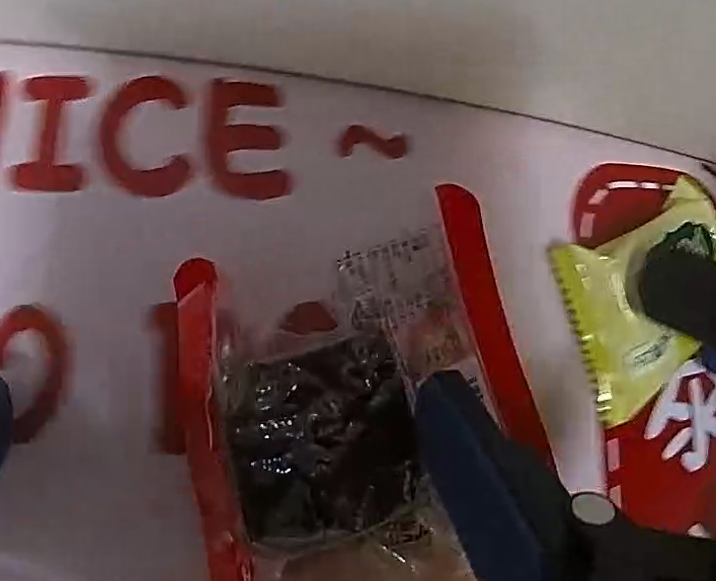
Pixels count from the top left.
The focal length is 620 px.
### What's the distance to the point at column 564, row 254 from the camera position?
16.2 cm

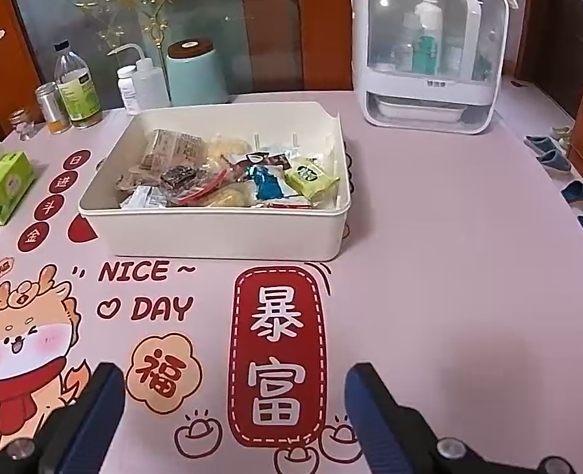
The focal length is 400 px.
### What's the distance to the point at column 423, row 343 from the camera position?
38.8 cm

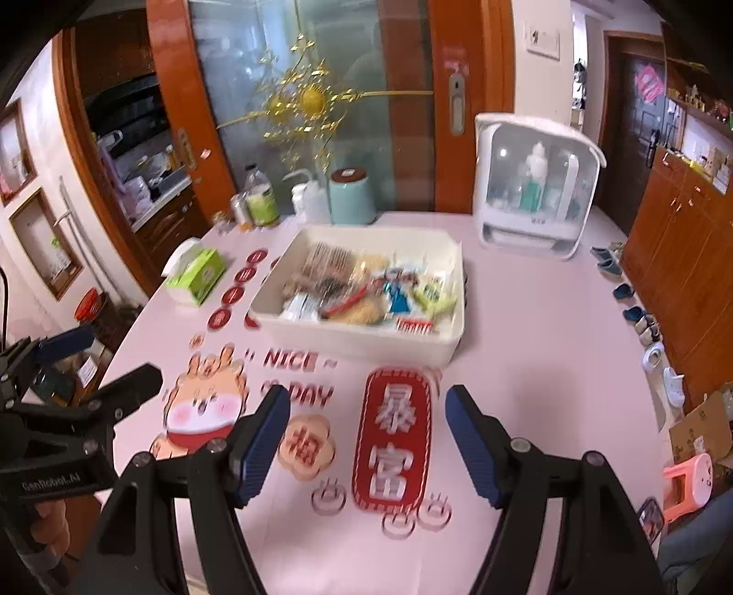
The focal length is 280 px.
### What's the distance to the point at column 306, row 292 from the camera position?
46.3 cm

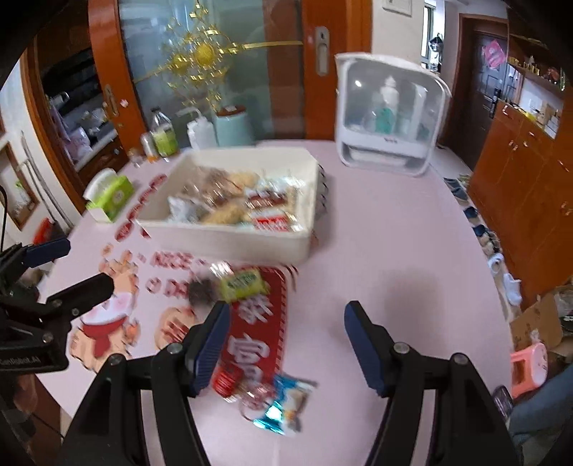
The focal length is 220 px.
### What's the distance to the point at column 166, row 371 from the camera position?
6.2 cm

